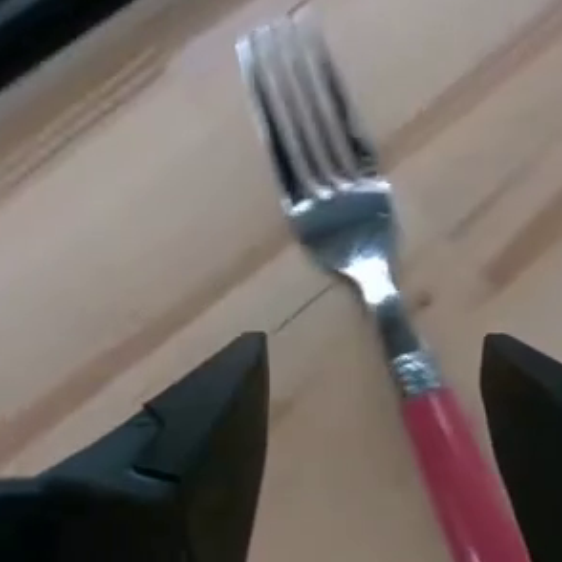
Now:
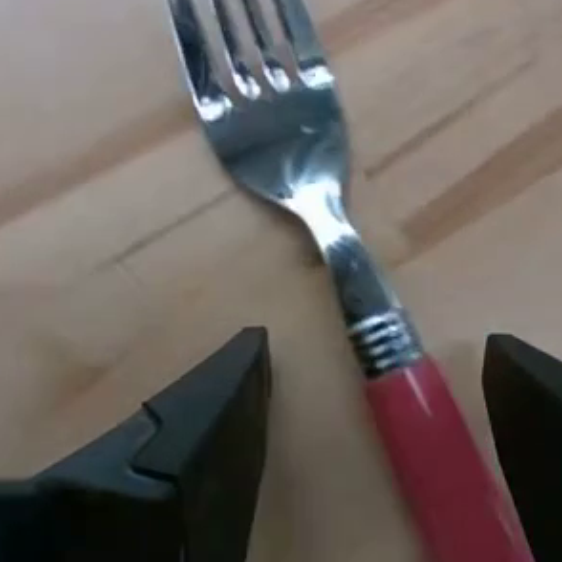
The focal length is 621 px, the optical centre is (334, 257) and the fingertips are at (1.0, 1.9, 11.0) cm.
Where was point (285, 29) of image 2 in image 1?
[351, 143]
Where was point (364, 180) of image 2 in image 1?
[446, 242]
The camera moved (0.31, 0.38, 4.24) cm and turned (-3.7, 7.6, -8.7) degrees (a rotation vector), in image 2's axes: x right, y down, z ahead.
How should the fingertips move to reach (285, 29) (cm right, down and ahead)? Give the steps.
Match in image 1: (351, 143)
Lens distortion: small
With the camera's turn undone = (351, 143) rotated by (3.7, -7.6, 8.7) degrees = (289, 98)
Disparity in y = 98 - 29 = 69 px
Pixels from centre = 98 - 257 = -159 px
Depth = (focal length × move down - pixels from centre × move ahead) / disparity = (621 × 0.38 - (-159) × 4.24) / 69 = (235.98 - (-674.16)) / 69 = 910.14 / 69 = 13.2 cm
Right of the camera = (x - centre x) × depth / focal length = (285 - 334) × 13.2 / 621 = -1.0 cm
Down from the camera = (y - centre y) × depth / focal length = (29 - 257) × 13.2 / 621 = -4.8 cm
From the fingertips = (right, down, depth) - fingertips = (-1.0, -4.8, 13.2) - (1.0, 1.9, 11.0) = (-2.0, -6.7, 2.2) cm
Would the fingertips close on that exact spot? no
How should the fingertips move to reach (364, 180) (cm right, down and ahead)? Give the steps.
Match in image 1: (446, 242)
Lens distortion: small
With the camera's turn undone = (446, 242) rotated by (3.7, -7.6, 8.7) degrees = (367, 213)
Disparity in y = 213 - 180 = 33 px
Pixels from centre = 213 - 257 = -44 px
Depth = (focal length × move down - pixels from centre × move ahead) / disparity = (621 × 0.38 - (-44) × 4.24) / 33 = (235.98 - (-186.56)) / 33 = 422.54 / 33 = 12.8 cm
Right of the camera = (x - centre x) × depth / focal length = (364 - 334) × 12.8 / 621 = 0.6 cm
Down from the camera = (y - centre y) × depth / focal length = (180 - 257) × 12.8 / 621 = -1.6 cm
From the fingertips = (right, down, depth) - fingertips = (0.6, -1.6, 12.8) - (1.0, 1.9, 11.0) = (-0.4, -3.5, 1.8) cm
Would the fingertips close on that exact spot? no
